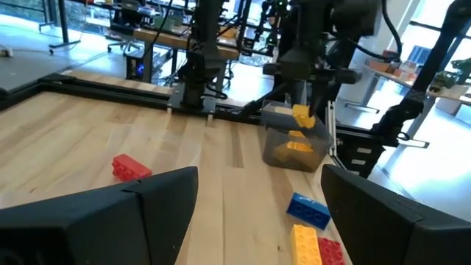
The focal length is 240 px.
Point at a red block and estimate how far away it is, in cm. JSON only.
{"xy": [329, 246], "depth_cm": 32.1}
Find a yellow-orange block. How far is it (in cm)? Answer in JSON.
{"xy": [305, 245], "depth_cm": 31.2}
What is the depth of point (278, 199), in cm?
41.9
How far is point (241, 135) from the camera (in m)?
0.60
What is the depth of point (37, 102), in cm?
52.9
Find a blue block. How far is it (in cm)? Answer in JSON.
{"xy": [306, 209], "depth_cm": 37.5}
